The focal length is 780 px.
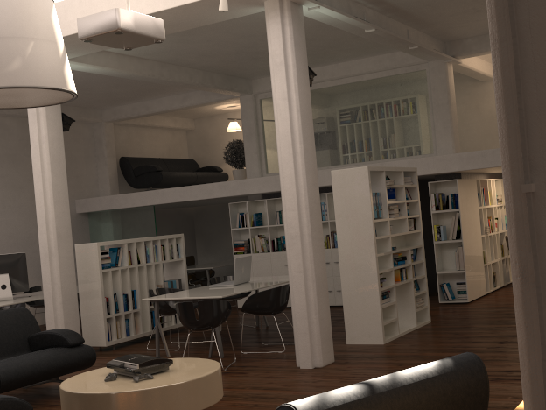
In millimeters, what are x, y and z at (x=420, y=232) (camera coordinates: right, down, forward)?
(2563, 479, 13365)

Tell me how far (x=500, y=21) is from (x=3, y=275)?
13894mm

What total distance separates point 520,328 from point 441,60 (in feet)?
45.6

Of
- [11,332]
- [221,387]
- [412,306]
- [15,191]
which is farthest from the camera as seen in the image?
[15,191]

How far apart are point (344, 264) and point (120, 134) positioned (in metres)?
11.6

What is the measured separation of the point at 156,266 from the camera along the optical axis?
1498cm

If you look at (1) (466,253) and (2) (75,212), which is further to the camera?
(2) (75,212)

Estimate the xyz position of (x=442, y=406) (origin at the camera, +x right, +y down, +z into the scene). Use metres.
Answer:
(0.94, 1.12, 4.27)

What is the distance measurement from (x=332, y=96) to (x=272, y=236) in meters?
3.43

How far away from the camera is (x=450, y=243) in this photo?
51.7 ft

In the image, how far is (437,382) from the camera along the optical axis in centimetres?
428

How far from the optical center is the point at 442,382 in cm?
430

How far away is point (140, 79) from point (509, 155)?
13404mm

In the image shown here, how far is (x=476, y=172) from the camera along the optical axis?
16.0 metres

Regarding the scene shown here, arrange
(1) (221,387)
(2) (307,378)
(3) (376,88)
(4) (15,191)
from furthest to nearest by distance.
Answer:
(4) (15,191) → (3) (376,88) → (2) (307,378) → (1) (221,387)

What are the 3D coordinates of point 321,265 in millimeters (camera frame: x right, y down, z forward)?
(664, 829, 10556)

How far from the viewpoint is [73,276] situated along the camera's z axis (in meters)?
13.1

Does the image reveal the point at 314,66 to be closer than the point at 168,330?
No

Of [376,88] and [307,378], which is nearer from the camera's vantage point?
[307,378]

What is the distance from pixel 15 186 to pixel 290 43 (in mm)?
10539

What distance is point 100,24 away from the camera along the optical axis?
774 centimetres

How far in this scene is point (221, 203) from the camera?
2337 cm

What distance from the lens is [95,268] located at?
13564 millimetres
